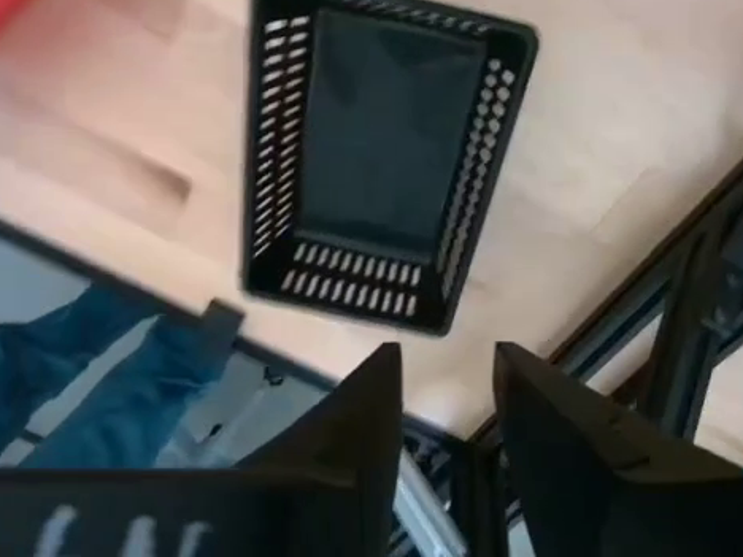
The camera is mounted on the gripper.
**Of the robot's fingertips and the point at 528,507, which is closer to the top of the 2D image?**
the robot's fingertips

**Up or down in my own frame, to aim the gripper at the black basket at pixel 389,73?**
up

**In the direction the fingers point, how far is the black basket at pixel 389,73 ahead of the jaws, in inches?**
6.7

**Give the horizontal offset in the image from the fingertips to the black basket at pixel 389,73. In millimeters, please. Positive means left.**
14

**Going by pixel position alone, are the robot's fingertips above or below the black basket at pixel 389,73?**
below

